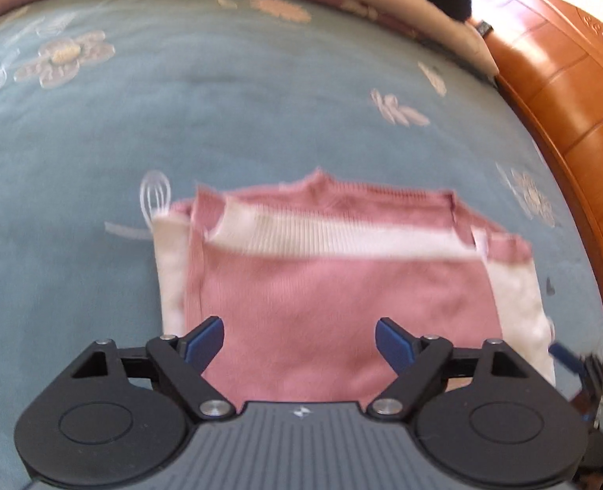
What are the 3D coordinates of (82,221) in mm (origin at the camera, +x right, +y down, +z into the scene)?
(-176, -20, 188)

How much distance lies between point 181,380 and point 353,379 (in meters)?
0.15

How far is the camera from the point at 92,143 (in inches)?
8.59

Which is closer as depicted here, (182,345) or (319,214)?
(182,345)

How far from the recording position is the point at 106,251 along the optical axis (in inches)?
7.35

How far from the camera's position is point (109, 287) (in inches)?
6.98

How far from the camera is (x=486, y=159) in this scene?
47.6 cm

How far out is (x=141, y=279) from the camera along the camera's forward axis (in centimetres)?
18.9

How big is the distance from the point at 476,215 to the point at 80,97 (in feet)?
1.74

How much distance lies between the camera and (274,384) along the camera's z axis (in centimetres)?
17.6

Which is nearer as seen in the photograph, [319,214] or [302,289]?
[302,289]

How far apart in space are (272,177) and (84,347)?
0.717 feet

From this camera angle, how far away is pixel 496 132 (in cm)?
58.9

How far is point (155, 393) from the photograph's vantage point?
0.197 feet

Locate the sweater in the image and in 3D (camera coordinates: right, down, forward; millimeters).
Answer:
(324,286), at (17, 31, 218)

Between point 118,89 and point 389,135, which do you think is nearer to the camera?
point 118,89

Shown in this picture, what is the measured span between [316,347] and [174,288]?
0.11m

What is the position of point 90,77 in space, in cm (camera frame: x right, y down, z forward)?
(-26.6, -21.5, 25.2)
